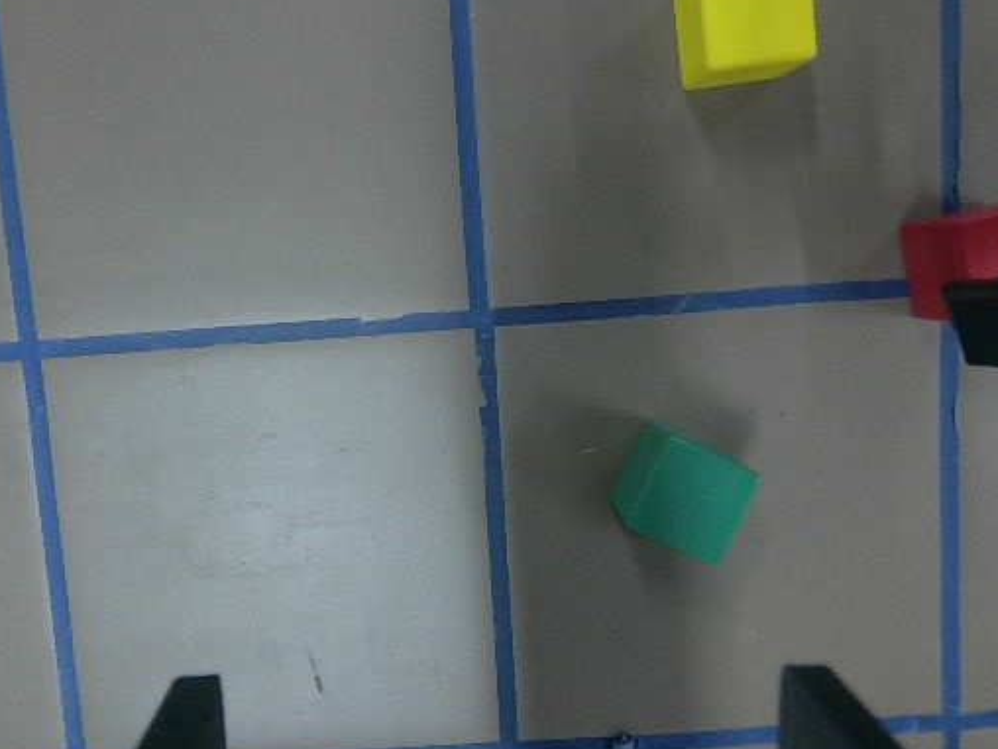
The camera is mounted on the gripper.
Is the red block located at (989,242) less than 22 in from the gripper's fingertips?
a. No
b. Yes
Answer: b. Yes
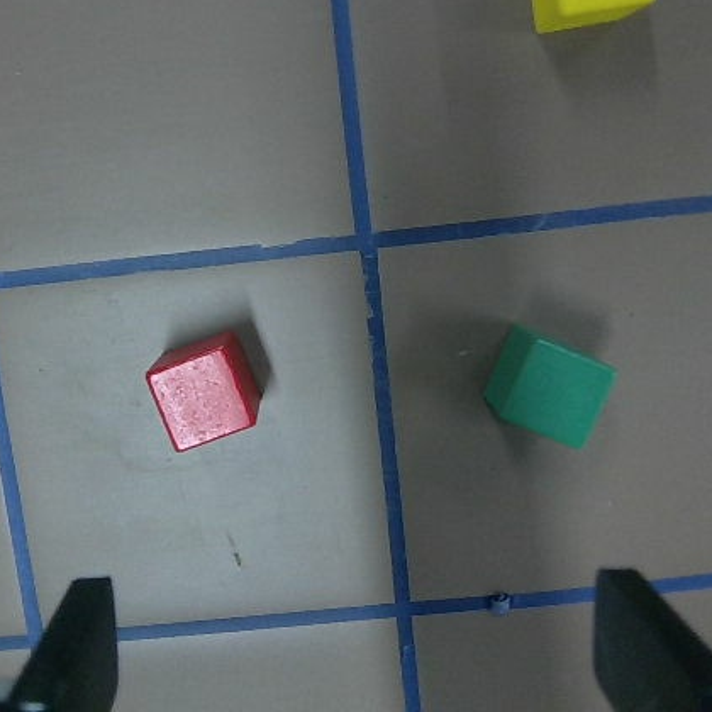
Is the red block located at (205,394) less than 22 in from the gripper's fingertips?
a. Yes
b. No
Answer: a. Yes
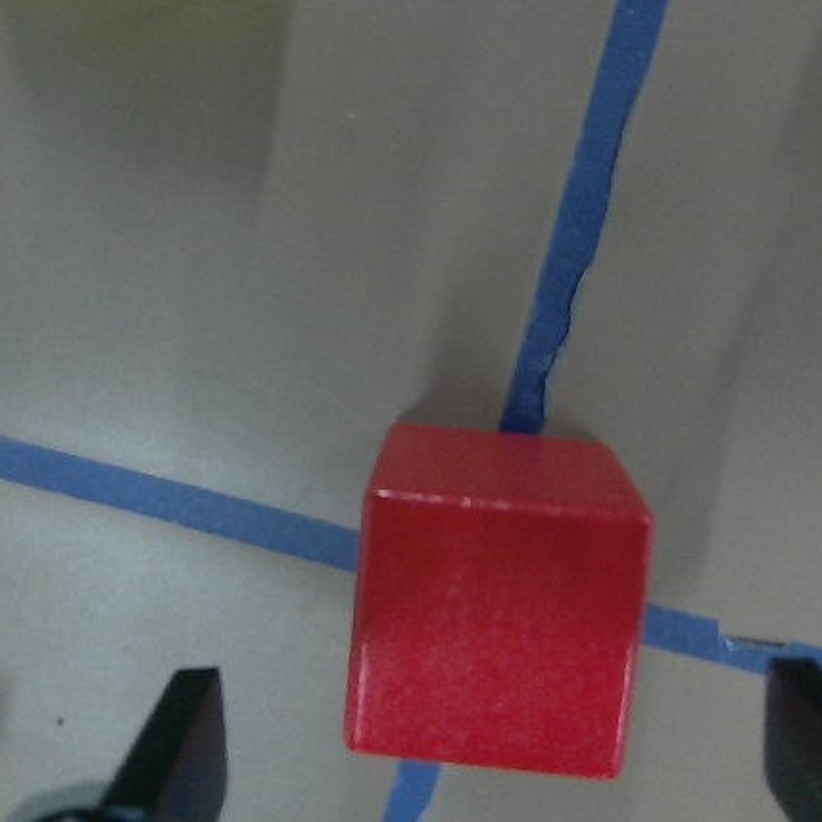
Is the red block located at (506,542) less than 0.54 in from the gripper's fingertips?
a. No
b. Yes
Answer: a. No
